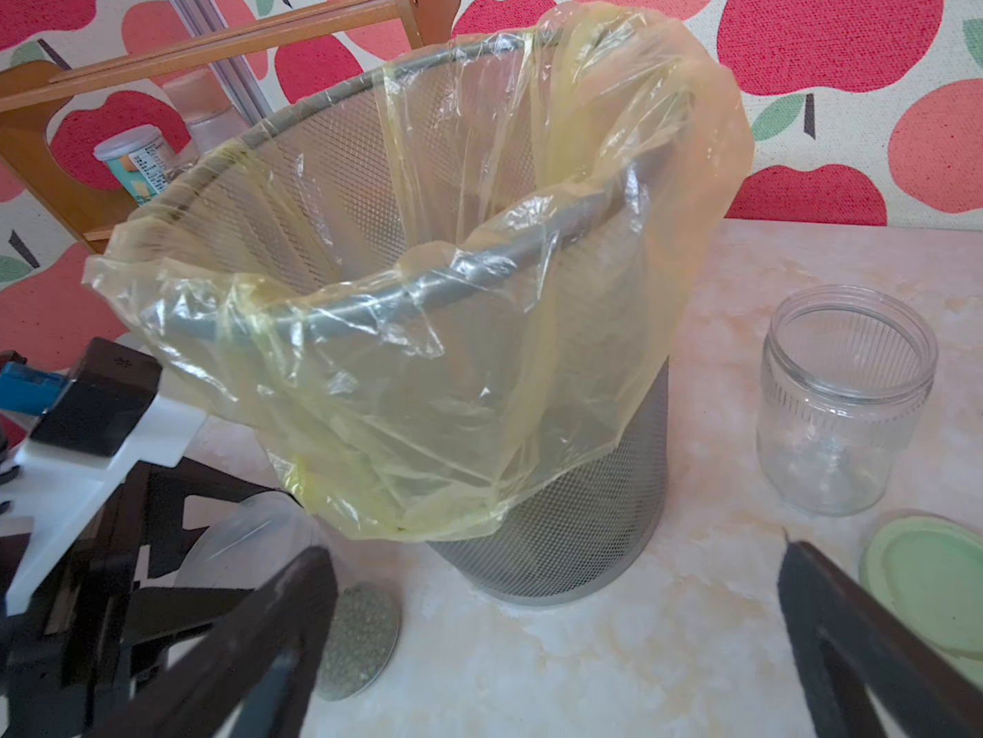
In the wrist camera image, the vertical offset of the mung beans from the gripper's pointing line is 20 cm down.
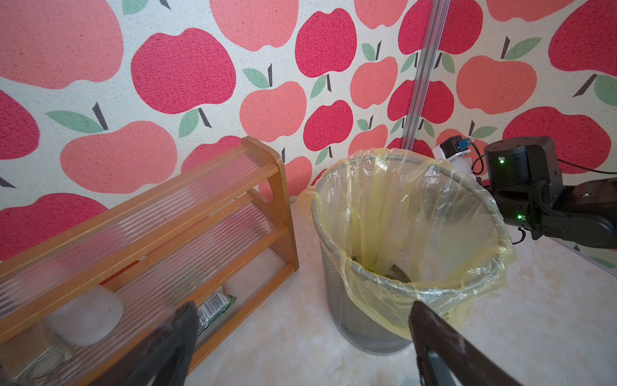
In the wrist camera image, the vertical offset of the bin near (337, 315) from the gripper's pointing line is 28 cm down.
